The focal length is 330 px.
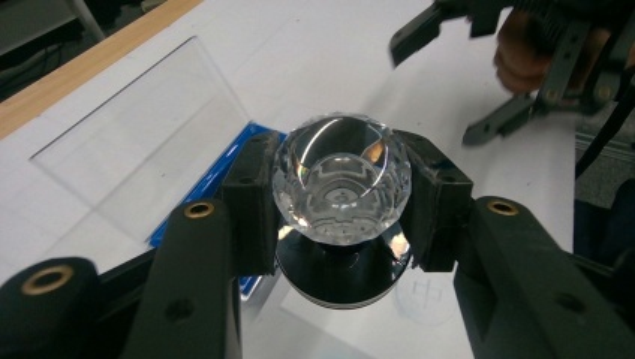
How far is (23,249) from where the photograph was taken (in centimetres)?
24.5

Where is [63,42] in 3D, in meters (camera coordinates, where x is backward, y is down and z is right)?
(-1.560, -0.666, -1.231)

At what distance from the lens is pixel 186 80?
0.247 m

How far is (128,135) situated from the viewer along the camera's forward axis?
0.218 m

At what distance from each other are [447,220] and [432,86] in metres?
0.292

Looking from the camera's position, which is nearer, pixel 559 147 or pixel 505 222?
pixel 505 222

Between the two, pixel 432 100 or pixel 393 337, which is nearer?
pixel 393 337

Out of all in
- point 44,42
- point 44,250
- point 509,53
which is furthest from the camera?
point 44,42

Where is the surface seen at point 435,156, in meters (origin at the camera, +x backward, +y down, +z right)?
(-0.092, -0.007, 0.033)

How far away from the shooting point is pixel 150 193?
0.271 metres

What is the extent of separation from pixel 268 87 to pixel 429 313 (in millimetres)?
266

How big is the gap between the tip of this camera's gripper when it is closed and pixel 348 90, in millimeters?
251

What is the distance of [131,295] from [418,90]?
12.76 inches

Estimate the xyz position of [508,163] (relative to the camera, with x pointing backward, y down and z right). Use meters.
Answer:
(-0.272, -0.014, 0.160)

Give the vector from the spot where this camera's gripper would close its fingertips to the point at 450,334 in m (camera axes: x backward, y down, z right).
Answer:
(-0.088, 0.098, 0.075)

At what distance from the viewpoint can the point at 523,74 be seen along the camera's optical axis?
0.724ft

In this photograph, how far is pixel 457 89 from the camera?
333mm

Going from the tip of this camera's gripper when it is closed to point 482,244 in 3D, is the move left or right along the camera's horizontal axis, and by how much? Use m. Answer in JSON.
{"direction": "right", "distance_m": 0.031}

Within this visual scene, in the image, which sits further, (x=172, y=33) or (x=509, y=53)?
(x=172, y=33)

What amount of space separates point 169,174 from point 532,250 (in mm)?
279

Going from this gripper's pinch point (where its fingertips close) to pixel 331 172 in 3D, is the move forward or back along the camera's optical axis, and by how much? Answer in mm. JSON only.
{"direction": "back", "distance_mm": 22}

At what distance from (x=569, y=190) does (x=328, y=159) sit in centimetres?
25.6

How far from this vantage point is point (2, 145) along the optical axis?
0.317m

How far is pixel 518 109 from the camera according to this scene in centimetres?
17.4

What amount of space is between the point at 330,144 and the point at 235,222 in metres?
0.032

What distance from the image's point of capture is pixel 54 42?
151.4cm

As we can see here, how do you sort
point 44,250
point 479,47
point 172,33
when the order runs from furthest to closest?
point 172,33
point 479,47
point 44,250
